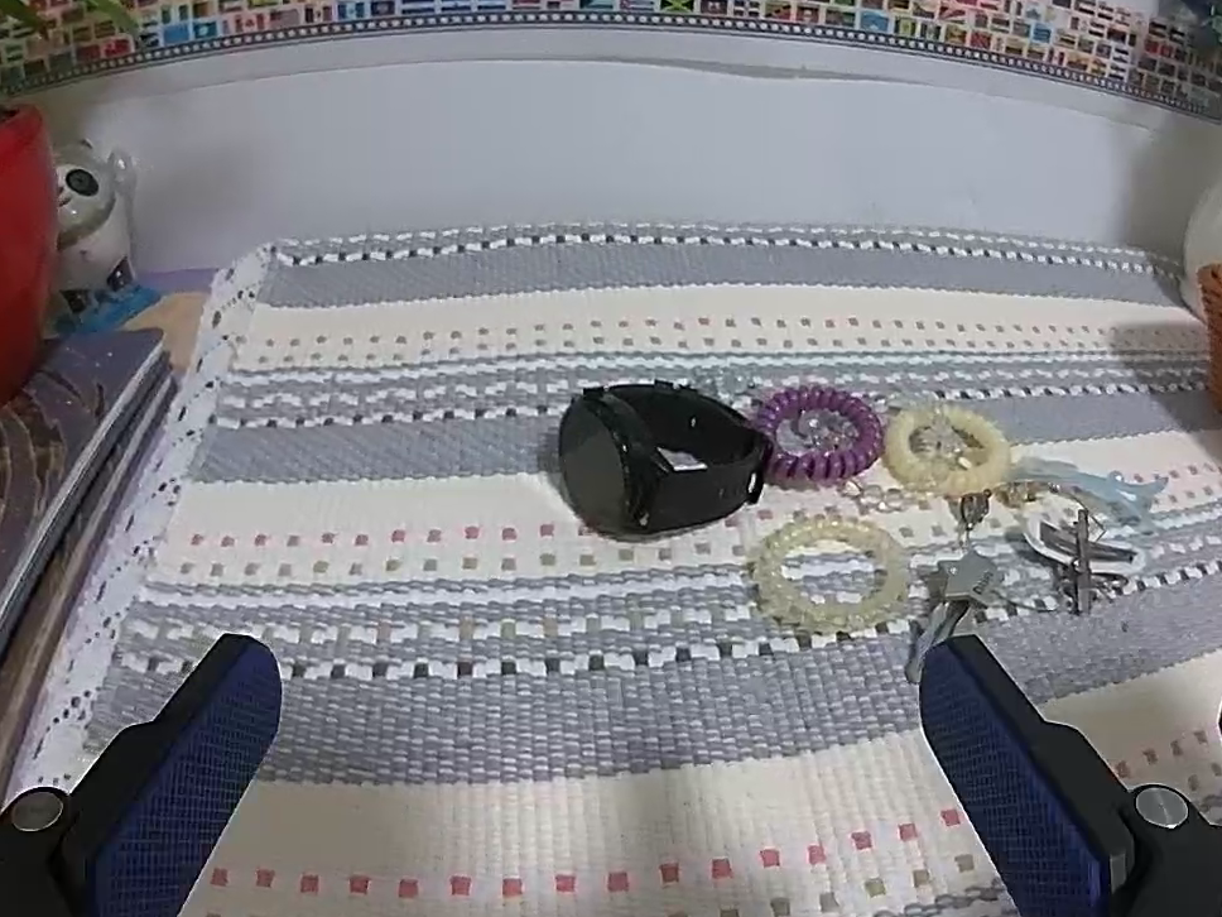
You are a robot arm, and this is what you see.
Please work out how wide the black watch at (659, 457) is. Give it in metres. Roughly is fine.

Approx. 0.07 m.

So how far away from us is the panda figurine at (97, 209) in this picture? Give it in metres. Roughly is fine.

Approx. 0.36 m.

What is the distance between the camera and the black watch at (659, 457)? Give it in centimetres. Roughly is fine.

Approx. 24 cm.

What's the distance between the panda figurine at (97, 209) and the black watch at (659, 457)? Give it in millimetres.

Approx. 345 mm.

